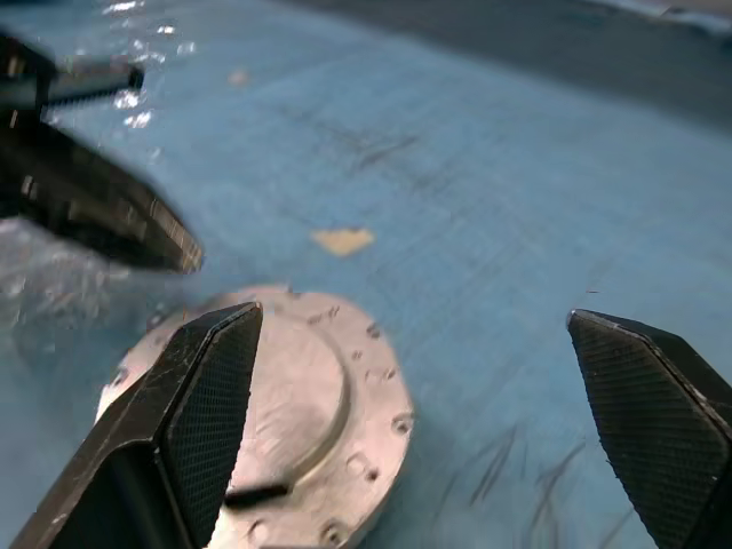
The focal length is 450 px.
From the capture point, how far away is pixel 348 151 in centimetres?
32.2

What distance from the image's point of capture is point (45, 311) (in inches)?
8.62

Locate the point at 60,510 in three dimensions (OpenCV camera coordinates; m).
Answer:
(-0.034, 0.027, 0.052)

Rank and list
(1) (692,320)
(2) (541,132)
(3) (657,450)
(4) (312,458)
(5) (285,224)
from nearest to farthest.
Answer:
1. (3) (657,450)
2. (4) (312,458)
3. (1) (692,320)
4. (5) (285,224)
5. (2) (541,132)

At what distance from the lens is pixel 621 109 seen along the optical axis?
0.376 m

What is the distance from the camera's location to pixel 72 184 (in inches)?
5.41

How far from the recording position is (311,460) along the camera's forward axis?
0.122 meters

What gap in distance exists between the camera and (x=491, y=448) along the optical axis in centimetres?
16.8

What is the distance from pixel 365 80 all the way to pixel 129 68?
0.920ft

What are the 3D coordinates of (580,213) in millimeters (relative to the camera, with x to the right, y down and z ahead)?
(134, -37, 270)

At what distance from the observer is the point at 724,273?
9.17 inches

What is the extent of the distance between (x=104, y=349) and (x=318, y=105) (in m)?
0.259

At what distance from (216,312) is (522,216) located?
0.219 meters

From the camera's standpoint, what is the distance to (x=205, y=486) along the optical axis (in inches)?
2.74

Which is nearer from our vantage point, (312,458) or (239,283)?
(312,458)

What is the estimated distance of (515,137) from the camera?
0.339 m

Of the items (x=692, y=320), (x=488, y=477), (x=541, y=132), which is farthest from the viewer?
(x=541, y=132)

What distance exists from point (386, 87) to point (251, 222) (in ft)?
0.703

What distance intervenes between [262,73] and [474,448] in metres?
0.387

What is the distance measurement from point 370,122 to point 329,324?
241 mm

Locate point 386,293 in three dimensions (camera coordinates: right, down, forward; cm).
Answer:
(1.4, 0.9, 22.3)

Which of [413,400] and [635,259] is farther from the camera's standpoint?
[635,259]

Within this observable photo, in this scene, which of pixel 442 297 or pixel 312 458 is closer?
pixel 312 458
